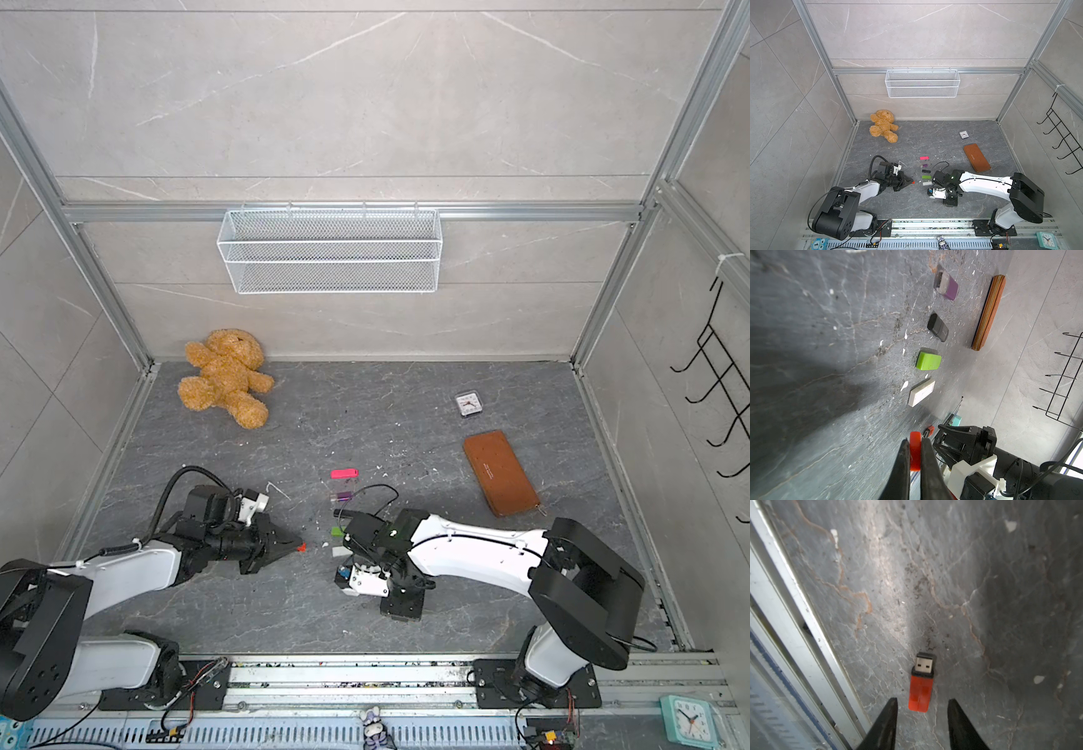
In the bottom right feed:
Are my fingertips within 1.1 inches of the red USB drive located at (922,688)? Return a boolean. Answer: true
